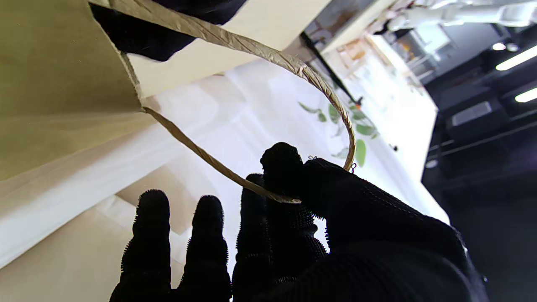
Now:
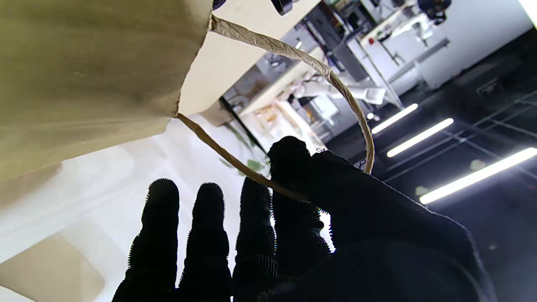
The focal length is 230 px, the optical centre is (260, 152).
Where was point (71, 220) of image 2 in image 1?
[174, 156]
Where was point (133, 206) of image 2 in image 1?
[220, 147]
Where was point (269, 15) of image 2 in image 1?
out of view
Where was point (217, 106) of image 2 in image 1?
[297, 43]
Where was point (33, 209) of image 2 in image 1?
[145, 146]
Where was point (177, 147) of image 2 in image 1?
[257, 91]
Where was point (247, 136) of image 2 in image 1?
[330, 77]
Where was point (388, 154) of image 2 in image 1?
[518, 99]
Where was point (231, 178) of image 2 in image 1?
[311, 124]
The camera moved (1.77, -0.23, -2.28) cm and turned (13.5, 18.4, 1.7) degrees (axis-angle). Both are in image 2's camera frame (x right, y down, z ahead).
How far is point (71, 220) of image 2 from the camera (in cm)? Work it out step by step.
Same point in image 1: (174, 156)
Lens distortion: small
Corrected for the turn = (174, 156) rotated by (-13.5, -18.4, -1.7) degrees = (69, 223)
Disparity in y = 223 - 220 = 3 px, too small to triangulate
Depth by eye ~ 40.4 cm
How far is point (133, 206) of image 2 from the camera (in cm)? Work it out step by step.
Same point in image 1: (220, 147)
Lens distortion: small
Corrected for the turn = (220, 147) rotated by (-13.5, -18.4, -1.7) degrees = (134, 208)
Disparity in y = 208 - 206 = 2 px, too small to triangulate
Depth by eye ~ 50.5 cm
